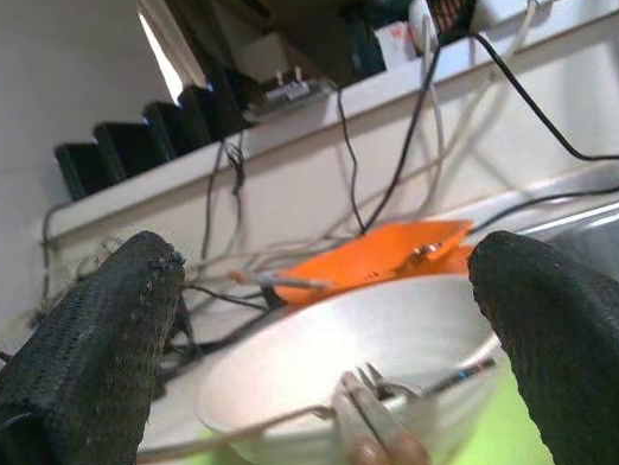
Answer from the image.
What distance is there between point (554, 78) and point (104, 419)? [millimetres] 665 millimetres
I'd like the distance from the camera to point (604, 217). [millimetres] 526 millimetres
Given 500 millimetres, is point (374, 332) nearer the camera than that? yep
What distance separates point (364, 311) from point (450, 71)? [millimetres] 398 millimetres
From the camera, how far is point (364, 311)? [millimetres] 324 millimetres
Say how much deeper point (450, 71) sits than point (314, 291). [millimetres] 195 millimetres
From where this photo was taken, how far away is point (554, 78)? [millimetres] 600 millimetres
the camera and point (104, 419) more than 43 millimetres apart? yep
